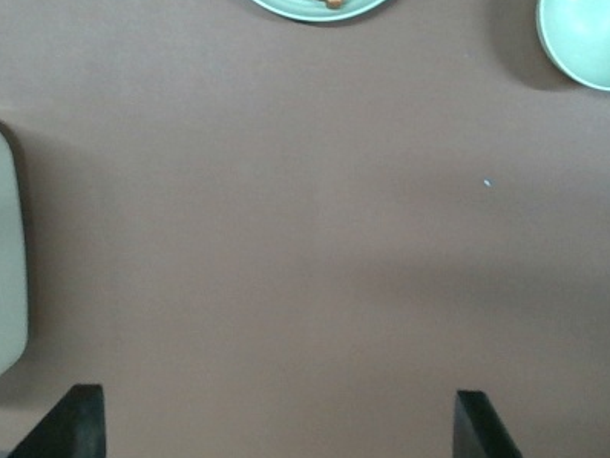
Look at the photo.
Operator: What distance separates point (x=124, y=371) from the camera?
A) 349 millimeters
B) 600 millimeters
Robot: B
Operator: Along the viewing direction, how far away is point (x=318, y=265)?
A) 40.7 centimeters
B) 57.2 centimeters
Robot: B
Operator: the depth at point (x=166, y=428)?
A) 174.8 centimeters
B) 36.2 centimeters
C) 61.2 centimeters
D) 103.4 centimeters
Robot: C
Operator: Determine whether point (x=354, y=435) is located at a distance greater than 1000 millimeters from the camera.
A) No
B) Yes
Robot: A
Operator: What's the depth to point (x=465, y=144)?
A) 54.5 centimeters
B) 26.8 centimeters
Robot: A
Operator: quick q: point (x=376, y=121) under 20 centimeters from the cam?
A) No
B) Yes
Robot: A
